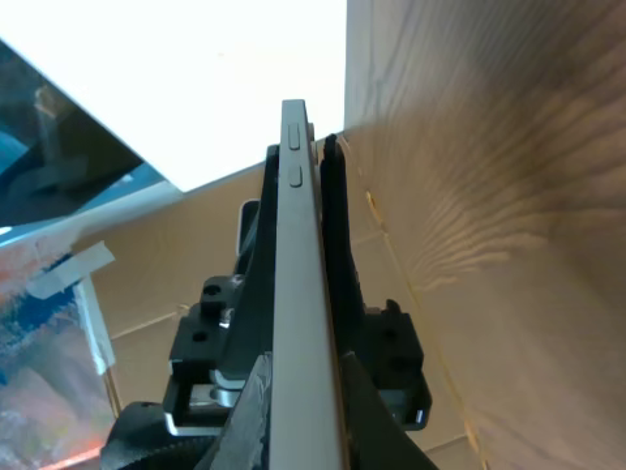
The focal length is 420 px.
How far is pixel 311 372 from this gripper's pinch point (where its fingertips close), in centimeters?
2.6

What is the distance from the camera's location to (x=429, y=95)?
1.257 feet

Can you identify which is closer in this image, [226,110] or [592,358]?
[592,358]

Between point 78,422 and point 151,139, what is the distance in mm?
549

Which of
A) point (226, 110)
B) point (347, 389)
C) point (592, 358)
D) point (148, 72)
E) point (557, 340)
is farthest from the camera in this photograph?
point (226, 110)

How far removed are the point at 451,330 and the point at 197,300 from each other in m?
0.45

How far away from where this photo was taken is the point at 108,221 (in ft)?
2.66

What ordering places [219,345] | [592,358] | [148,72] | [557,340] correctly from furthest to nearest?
[148,72] > [557,340] > [592,358] > [219,345]

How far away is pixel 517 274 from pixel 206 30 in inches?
16.15

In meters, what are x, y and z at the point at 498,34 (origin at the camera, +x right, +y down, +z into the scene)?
(0.110, -0.119, 0.254)

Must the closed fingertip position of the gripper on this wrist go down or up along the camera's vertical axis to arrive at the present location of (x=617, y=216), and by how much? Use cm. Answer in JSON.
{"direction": "up", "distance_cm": 4.4}

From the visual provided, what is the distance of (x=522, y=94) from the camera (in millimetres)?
255

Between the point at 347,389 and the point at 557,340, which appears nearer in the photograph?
the point at 347,389

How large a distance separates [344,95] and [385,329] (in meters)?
0.59

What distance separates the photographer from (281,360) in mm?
74

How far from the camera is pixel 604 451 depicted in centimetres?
32.1

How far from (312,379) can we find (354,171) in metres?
0.77

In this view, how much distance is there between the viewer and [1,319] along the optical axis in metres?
0.80

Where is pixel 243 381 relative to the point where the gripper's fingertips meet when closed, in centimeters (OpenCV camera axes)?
(-1.8, 1.3, 4.1)

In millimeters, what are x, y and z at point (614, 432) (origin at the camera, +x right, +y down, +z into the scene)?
(207, 136, 298)

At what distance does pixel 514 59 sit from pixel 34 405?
36.91 inches

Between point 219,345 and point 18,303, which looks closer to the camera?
point 219,345

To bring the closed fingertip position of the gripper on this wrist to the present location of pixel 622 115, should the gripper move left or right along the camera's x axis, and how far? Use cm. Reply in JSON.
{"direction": "right", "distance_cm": 14.2}

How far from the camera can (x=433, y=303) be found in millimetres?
663

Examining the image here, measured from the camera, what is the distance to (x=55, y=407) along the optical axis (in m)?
0.77

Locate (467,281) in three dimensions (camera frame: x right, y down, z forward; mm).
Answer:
(169, 51, 472)

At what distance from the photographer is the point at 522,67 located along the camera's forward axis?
0.24 metres
